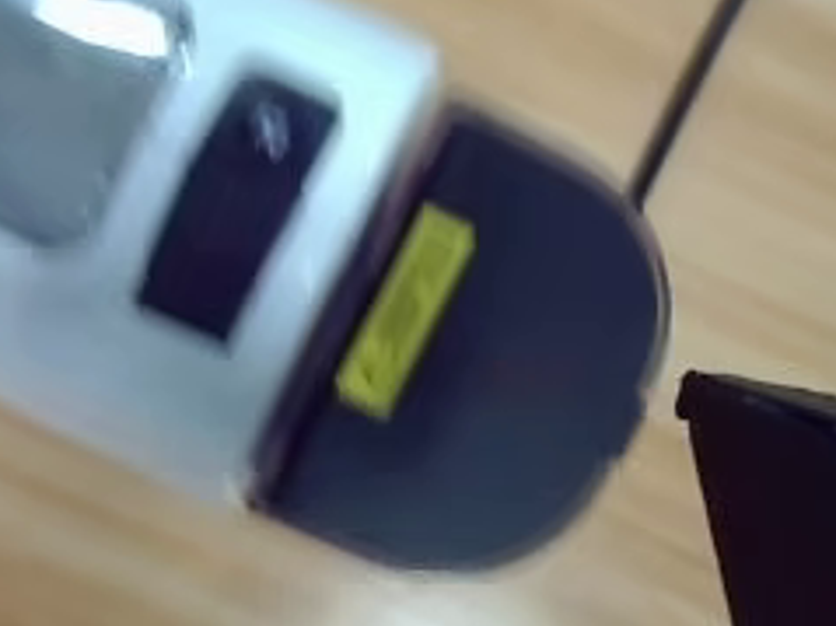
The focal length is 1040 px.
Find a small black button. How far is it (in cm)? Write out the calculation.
Pixel: (236, 197)
Opposite edges: (176, 319), (291, 87)
Size in the image = √((291 - 176)² + (319 - 87)²) = 259 px
Physical size ≈ 4.4 cm
Distance from the camera = focal length × physical size / size in the image = 1040 × 4.4 / 259 = 17.7 cm
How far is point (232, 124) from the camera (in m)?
0.176
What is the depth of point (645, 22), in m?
0.398
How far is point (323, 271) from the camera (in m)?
0.178
